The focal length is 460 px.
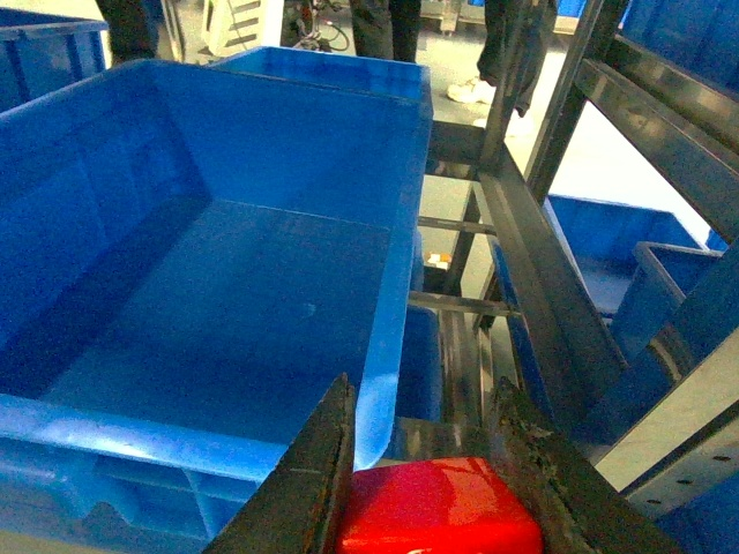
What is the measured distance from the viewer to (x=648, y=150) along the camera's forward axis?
0.550 meters

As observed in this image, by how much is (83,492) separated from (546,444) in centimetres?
18.5

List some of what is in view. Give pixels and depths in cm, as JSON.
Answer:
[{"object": "red block", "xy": [439, 508], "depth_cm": 7.3}, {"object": "big dark blue crate", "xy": [209, 300], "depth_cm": 47.5}, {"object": "metal shelf rail", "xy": [543, 290], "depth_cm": 58.9}]

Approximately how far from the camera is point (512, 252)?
2.260 ft

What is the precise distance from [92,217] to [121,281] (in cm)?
6.9

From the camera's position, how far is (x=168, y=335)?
0.437 metres

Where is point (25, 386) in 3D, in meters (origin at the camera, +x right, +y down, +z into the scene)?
(-0.286, 0.078, 0.374)

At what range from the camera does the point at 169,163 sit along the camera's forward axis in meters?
0.562

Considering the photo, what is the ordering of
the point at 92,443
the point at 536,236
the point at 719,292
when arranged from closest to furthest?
1. the point at 92,443
2. the point at 719,292
3. the point at 536,236

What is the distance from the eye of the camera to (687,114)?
552 millimetres

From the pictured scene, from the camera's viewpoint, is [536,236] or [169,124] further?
[536,236]

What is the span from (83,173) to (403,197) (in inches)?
12.25

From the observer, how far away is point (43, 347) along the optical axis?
1.322 ft

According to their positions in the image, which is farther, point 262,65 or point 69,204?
point 262,65

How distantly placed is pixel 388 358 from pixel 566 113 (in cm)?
80.1

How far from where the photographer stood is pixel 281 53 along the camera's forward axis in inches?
35.99

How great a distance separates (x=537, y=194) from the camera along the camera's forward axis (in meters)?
0.948

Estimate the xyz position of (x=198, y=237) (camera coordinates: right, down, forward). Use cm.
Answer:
(-21.3, -6.2, 54.8)
